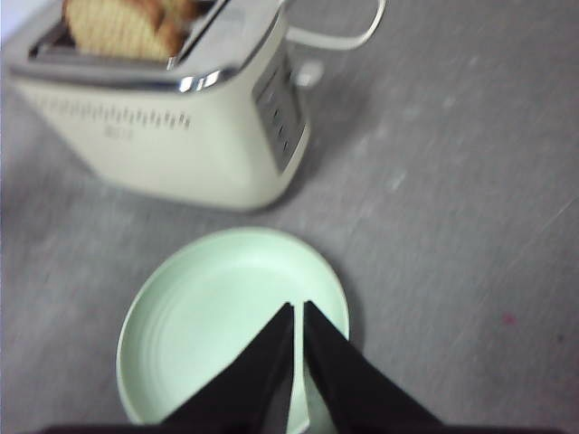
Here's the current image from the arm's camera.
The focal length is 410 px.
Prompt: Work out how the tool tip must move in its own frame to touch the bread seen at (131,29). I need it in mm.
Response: left: 131 millimeters, up: 92 millimeters, forward: 252 millimeters

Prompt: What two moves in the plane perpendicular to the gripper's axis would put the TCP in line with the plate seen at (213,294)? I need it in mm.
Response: left: 80 millimeters, down: 140 millimeters

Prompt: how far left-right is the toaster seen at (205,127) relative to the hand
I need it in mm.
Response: left: 73 millimeters

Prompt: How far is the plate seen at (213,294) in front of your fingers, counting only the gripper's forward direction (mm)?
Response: roughly 233 millimeters

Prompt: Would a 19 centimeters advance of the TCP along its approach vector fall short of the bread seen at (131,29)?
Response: yes

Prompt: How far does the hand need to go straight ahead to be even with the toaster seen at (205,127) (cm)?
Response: roughly 22.6 centimeters

